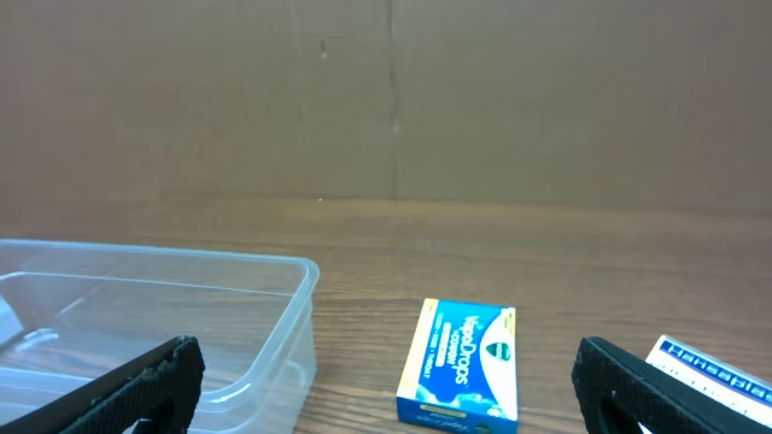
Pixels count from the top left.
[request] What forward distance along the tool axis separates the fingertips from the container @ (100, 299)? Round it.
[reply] 0.22 meters
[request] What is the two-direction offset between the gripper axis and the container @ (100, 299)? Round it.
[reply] Left by 0.26 meters, down by 0.15 meters
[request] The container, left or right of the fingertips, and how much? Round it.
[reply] Left by 0.26 meters
